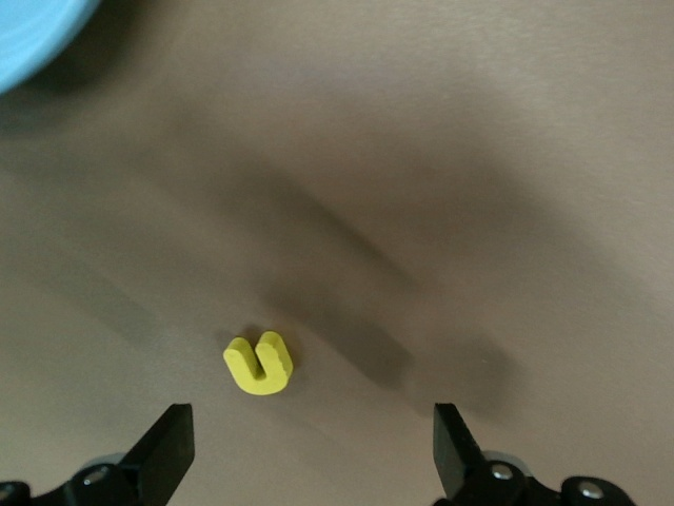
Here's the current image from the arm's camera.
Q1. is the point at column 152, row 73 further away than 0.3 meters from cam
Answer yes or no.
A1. no

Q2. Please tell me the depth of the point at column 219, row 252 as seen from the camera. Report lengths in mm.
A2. 150 millimeters

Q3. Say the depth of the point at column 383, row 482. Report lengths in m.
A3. 0.183 meters

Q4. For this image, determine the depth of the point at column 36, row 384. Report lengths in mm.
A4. 192 millimeters

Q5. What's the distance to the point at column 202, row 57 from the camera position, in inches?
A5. 4.9 inches

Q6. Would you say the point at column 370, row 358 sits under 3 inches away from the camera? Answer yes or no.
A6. no

